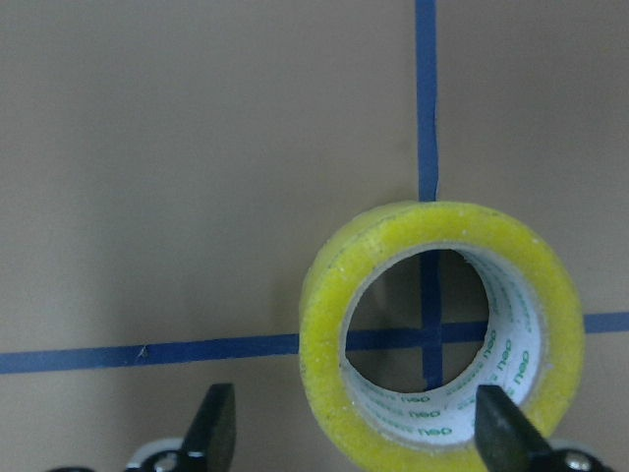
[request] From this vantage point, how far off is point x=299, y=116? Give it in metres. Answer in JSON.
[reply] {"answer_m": 0.207}
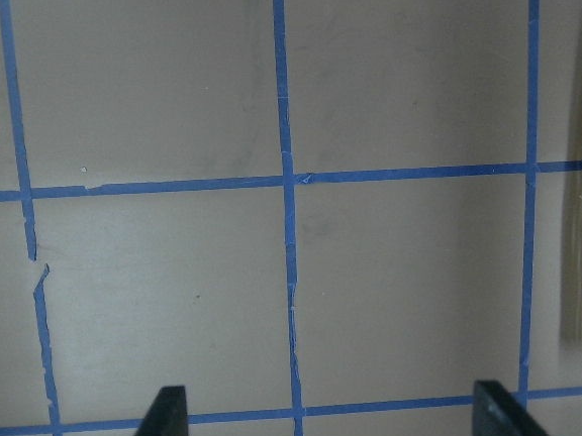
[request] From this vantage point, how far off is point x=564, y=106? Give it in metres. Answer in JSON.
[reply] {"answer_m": 0.449}
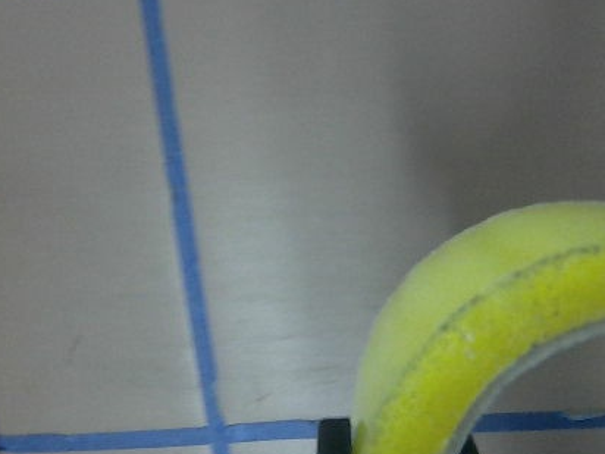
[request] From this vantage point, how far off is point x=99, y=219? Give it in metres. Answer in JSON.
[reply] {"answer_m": 0.353}
